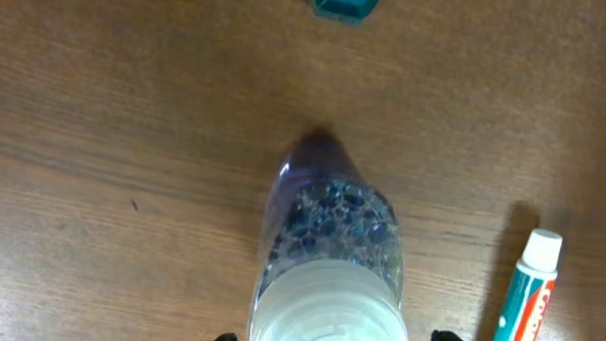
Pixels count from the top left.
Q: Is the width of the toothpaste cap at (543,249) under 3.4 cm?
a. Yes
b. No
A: a
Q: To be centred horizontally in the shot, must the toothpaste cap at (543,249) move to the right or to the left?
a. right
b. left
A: b
